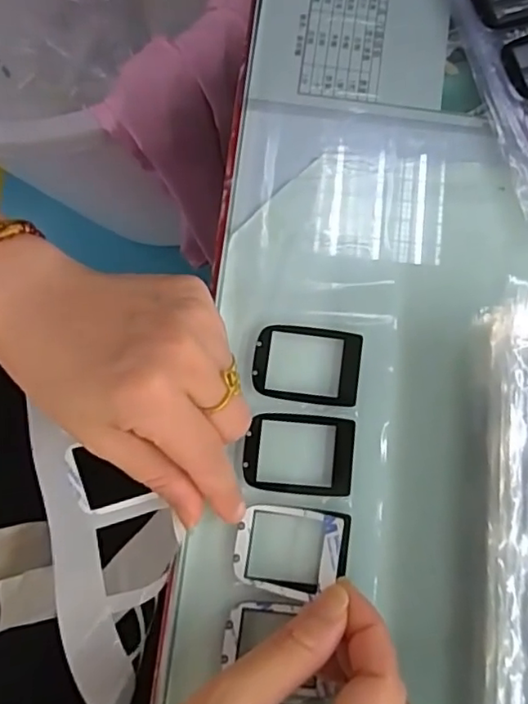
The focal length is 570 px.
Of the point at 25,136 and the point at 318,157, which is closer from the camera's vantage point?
the point at 318,157

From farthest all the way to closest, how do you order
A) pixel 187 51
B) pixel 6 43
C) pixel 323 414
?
1. pixel 6 43
2. pixel 187 51
3. pixel 323 414

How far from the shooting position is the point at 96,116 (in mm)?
502

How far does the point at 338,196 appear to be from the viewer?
0.943ft

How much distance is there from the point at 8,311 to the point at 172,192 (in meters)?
0.376

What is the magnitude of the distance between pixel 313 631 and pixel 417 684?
0.097m

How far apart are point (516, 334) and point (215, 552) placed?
166mm

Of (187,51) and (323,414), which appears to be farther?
(187,51)

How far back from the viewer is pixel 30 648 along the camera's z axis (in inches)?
15.96

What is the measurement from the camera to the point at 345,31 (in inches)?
11.63

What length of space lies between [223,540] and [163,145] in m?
0.373

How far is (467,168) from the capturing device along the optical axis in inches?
11.30

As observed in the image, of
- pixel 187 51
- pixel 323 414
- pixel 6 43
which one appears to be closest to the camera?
pixel 323 414

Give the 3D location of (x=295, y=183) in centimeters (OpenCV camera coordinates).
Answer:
(1.8, -8.9, 29.2)

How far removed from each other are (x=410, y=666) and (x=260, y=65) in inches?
12.48

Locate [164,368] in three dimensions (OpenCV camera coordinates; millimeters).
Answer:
(-35, 5, 220)

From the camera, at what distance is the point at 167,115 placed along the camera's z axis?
0.506 metres

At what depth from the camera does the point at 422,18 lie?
29.3cm

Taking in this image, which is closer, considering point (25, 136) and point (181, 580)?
point (181, 580)

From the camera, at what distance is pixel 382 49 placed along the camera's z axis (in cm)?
29.5

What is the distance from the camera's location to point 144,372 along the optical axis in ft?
0.714

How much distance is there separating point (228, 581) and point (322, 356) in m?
0.111

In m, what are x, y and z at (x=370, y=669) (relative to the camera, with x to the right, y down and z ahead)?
(0.040, 0.114, 0.217)
